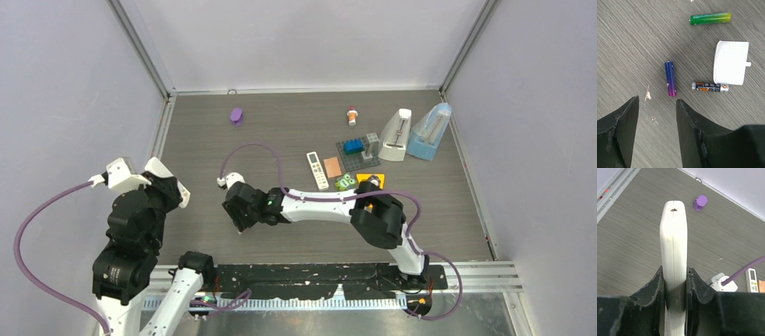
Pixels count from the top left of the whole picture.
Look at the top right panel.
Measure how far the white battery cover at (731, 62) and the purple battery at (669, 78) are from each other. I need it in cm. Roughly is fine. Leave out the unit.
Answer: 7
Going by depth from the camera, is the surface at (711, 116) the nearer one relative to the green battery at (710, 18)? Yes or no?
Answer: no
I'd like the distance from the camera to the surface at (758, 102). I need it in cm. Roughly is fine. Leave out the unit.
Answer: 19
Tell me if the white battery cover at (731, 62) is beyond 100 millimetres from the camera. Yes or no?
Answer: yes
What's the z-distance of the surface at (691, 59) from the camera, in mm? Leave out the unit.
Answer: 189
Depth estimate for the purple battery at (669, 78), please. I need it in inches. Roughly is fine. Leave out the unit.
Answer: 7
